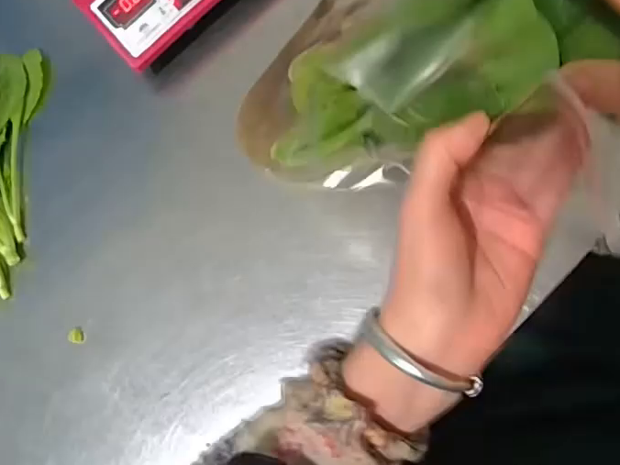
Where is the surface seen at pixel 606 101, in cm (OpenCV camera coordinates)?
(9.8, -4.0, 16.3)

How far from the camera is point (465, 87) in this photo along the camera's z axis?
9.39 inches

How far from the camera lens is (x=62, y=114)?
58.0 cm

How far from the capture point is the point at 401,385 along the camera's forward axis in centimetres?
25.2

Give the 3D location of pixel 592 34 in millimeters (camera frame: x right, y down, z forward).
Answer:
(129, -84, 219)

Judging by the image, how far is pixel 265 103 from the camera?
1.675ft

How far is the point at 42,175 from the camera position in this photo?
21.97 inches

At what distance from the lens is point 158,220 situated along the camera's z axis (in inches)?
20.24

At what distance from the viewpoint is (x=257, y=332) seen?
47.0 cm

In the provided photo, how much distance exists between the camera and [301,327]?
46.3cm

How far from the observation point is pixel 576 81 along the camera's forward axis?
0.165m
